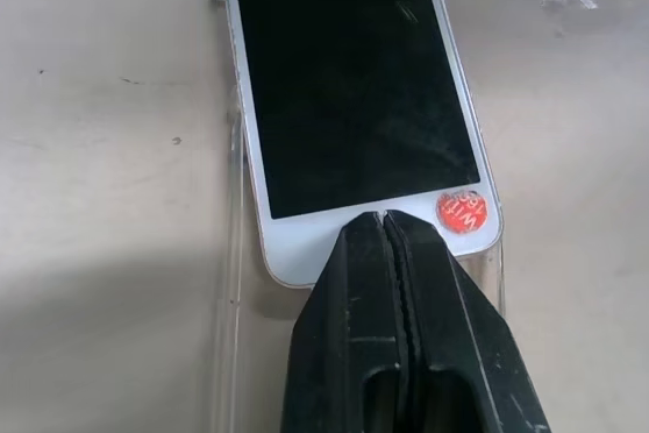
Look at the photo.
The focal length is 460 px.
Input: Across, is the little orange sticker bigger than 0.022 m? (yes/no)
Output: No.
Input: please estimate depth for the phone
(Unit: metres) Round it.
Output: 0.11 m.
